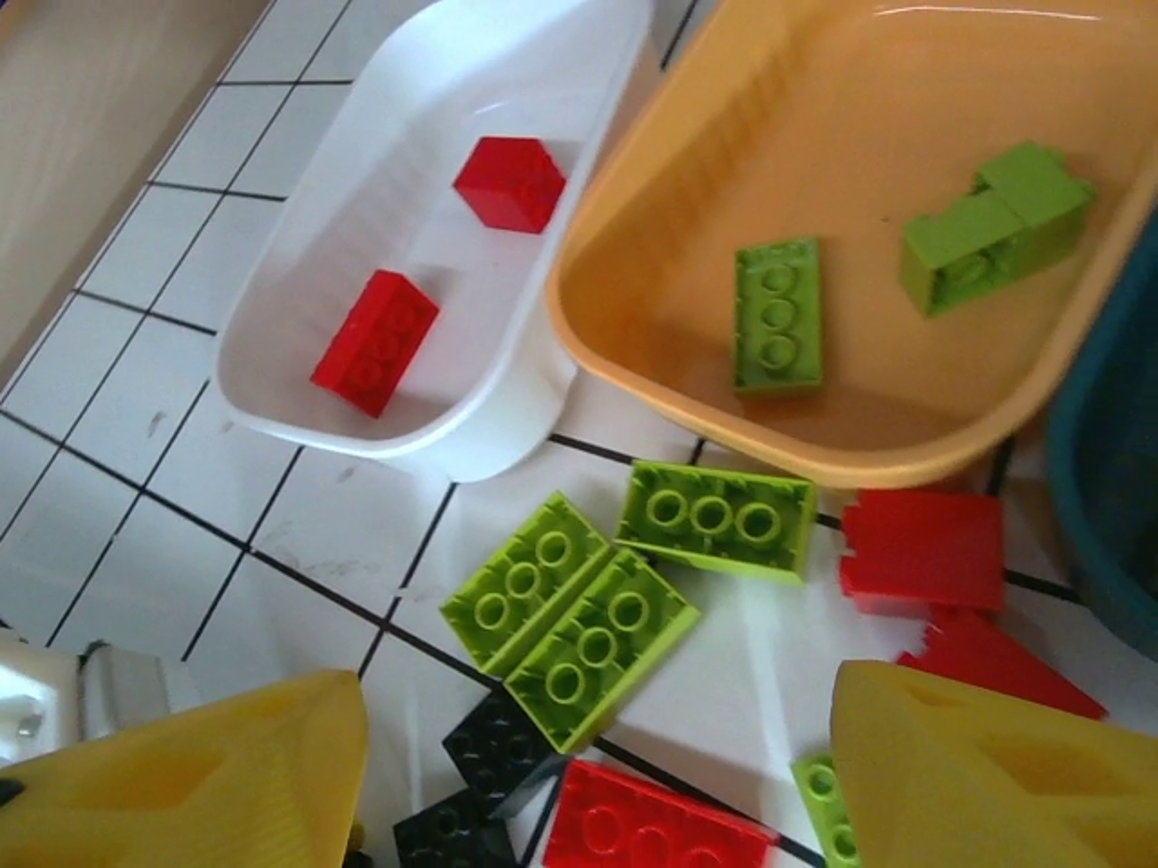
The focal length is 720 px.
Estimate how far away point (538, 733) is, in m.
0.24
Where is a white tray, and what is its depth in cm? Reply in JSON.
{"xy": [561, 71], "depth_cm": 36.8}
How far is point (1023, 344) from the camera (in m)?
0.24
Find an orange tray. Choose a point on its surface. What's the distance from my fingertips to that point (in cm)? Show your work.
Where the fingertips would meet: pixel (594, 705), depth ≈ 9.3 cm
Orange tray: pixel (829, 118), depth ≈ 31.1 cm
Forward = object depth − fingertip depth = 31.1 − 9.3 = 21.8 cm
Right of the fingertips ≈ 10.8 cm
Down from the fingertips ≈ -17.6 cm
Total distance = √(forward² + right² + down²) = √(21.8² + 10.8² + (-17.6)²) = 30.0 cm
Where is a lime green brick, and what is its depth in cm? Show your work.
Pixel: (628, 619)
Opposite edges: (536, 721), (662, 580)
Size in the image = √((662 − 536)² + (721 − 580)²) = 189 px
Real size ≈ 6.3 cm
Distance from the camera = focal length × real size ÷ size in the image = 720 × 6.3 ÷ 189 = 24.0 cm
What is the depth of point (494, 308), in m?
0.34
